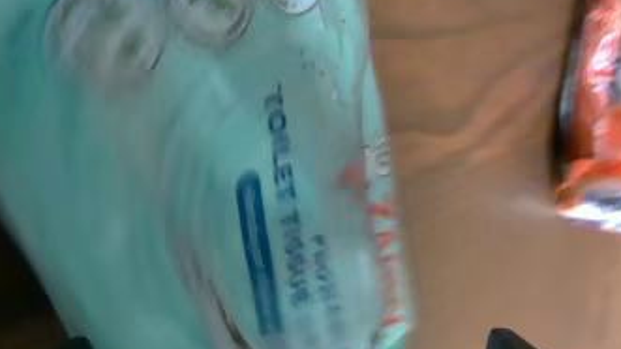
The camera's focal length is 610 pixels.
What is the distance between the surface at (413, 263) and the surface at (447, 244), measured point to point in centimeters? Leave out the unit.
3

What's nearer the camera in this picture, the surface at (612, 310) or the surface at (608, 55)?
surface at (608, 55)

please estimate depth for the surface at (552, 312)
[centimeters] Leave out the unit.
40

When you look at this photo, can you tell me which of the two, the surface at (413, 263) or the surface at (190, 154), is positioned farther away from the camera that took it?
surface at (413, 263)

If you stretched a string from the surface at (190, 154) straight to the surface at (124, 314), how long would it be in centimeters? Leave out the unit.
3

